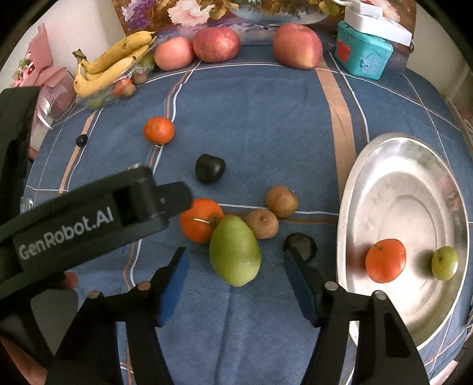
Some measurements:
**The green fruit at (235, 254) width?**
About 4.5 cm

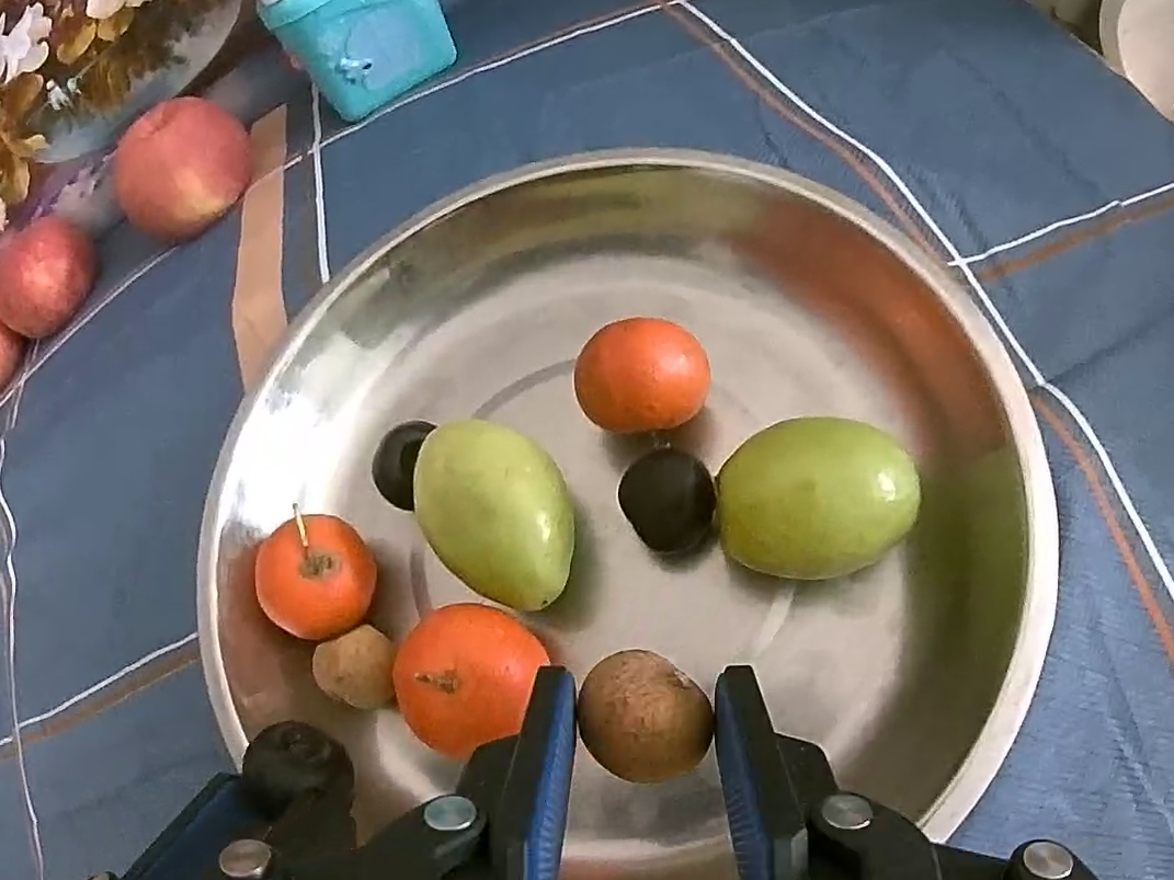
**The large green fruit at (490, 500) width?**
About 4.1 cm

